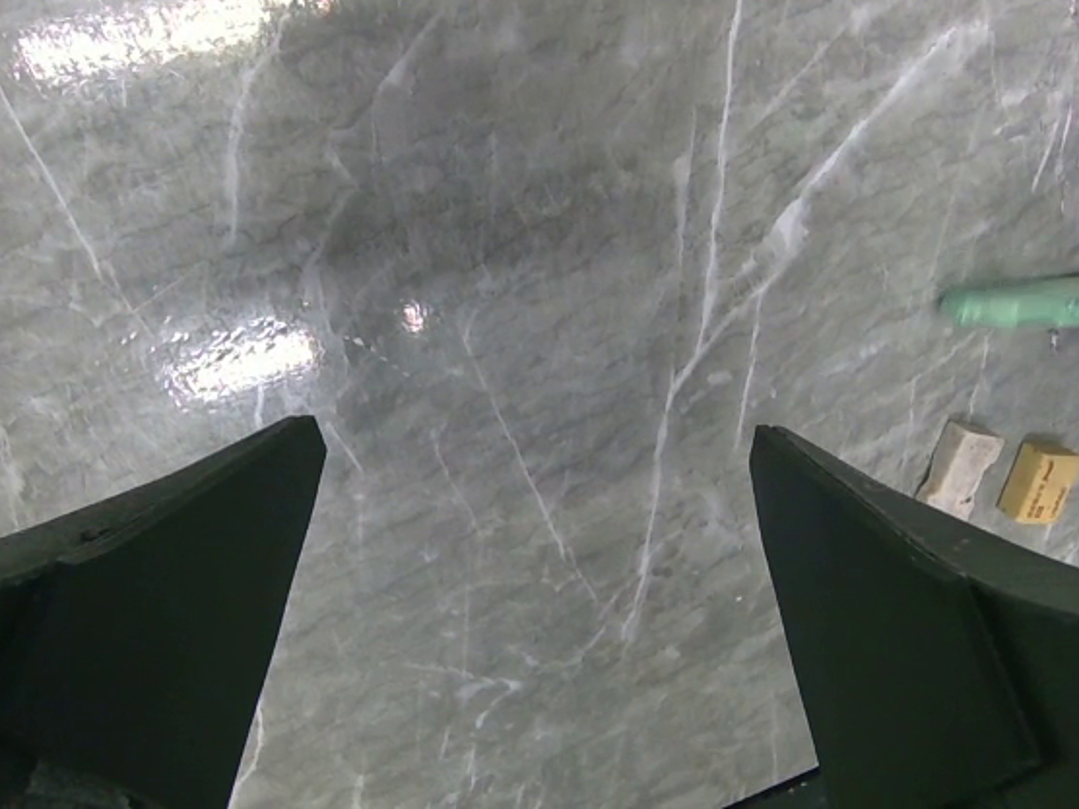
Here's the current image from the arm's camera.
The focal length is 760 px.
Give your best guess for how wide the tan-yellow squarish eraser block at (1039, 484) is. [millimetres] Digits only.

24

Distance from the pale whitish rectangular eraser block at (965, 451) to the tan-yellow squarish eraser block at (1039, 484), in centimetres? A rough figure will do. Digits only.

5

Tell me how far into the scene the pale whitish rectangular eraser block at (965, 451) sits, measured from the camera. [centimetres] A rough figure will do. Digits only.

29

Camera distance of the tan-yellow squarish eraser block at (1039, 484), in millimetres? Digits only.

309

